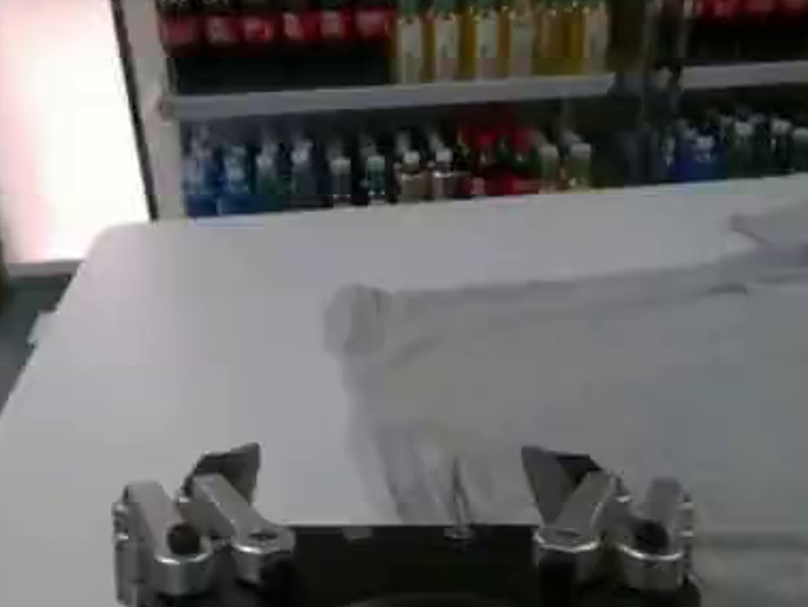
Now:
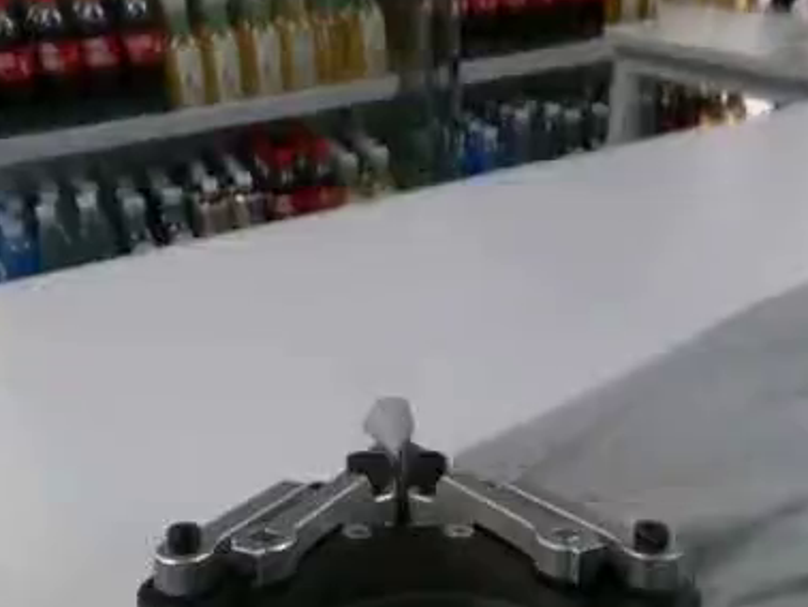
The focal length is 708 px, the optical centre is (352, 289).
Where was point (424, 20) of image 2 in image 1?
[651, 19]
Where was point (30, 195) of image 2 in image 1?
[254, 145]
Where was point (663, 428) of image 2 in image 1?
[783, 432]
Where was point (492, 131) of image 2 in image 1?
[707, 141]
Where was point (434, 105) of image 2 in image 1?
[648, 108]
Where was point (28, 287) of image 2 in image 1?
[253, 220]
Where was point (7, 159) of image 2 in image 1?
[241, 111]
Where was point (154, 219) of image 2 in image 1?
[357, 181]
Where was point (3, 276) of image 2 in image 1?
[220, 212]
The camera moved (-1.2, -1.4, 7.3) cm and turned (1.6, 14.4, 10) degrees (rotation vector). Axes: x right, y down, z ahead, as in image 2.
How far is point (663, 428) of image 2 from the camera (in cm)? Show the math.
Match in image 1: (783, 432)
Lens distortion: small
With the camera's turn undone = (783, 432) rotated by (-1.6, -14.4, -10) degrees = (587, 381)
Disparity in x = 587 - 663 = -76 px
Pixels from centre = 587 - 352 = 235 px
Depth = (focal length * move right - pixels from centre * move ahead) / disparity = (708 * (-1.2) - 235 * 7.3) / (-76) = (-849.6 - 1715.5) / (-76) = -2565.1 / (-76) = 33.8 cm
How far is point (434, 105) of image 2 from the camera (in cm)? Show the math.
Match in image 1: (648, 108)
Lens distortion: small
With the camera's turn undone = (648, 108) rotated by (-1.6, -14.4, -10) degrees = (424, 109)
Disparity in x = 424 - 434 = -10 px
Pixels from centre = 424 - 352 = 72 px
Depth = (focal length * move right - pixels from centre * move ahead) / disparity = (708 * (-1.2) - 72 * 7.3) / (-10) = (-849.6 - 525.6) / (-10) = -1375.2 / (-10) = 137.5 cm
